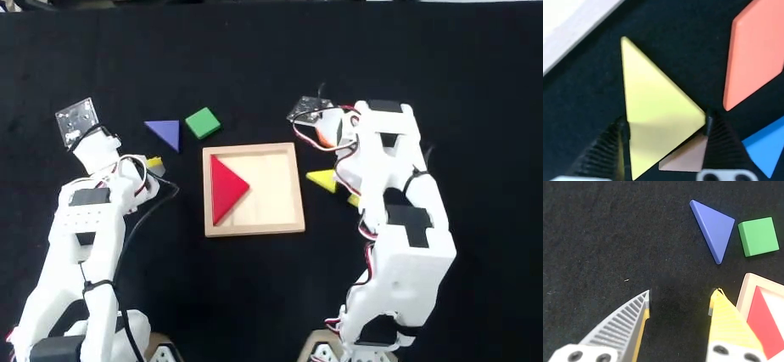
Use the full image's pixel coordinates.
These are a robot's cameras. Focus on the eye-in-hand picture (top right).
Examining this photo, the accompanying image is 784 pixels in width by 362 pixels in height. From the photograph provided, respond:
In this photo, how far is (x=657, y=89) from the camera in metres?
0.101

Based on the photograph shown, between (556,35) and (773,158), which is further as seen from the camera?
(773,158)

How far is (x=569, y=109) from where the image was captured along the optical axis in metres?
0.121

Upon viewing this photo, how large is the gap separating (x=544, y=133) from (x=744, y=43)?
137mm

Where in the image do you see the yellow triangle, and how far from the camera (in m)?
(649, 107), 0.106 m

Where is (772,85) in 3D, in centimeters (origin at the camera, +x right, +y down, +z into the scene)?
(6.1, -0.3, 10.9)

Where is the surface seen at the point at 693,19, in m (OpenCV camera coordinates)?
(0.014, -0.034, 0.093)

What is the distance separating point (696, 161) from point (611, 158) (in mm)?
63

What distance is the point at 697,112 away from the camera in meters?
0.108

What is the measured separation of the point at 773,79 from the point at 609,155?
9.6 cm

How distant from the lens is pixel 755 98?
11.3 centimetres

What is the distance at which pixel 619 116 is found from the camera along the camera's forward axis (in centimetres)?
12.2

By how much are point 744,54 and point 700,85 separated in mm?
28

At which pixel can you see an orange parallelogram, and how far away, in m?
[758,48], 0.094 m

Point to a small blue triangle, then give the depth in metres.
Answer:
[767, 145], 0.118 metres

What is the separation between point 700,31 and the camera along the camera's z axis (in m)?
0.096

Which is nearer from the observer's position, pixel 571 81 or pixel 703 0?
pixel 703 0

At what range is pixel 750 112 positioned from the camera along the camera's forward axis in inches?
4.62

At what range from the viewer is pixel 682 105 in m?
0.105
